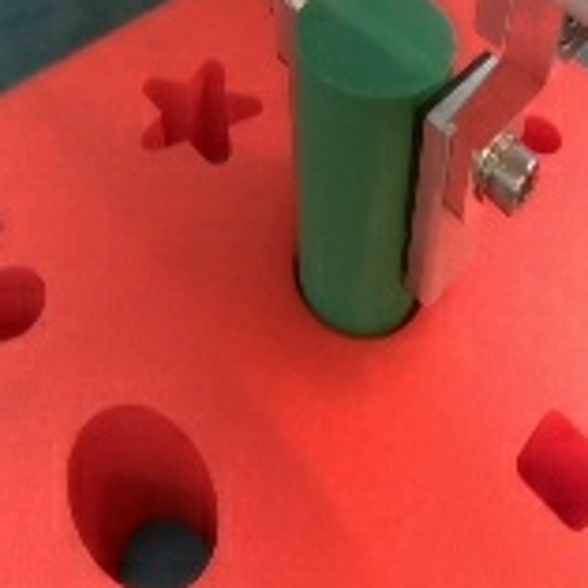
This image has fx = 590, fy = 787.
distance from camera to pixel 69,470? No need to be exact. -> Depth: 0.13 m.
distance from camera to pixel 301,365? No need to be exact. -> Depth: 0.14 m.
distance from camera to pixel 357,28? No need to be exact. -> Depth: 0.12 m.
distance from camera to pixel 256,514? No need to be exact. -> Depth: 0.12 m.
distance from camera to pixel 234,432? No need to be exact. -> Depth: 0.13 m.
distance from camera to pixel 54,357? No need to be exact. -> Depth: 0.14 m.
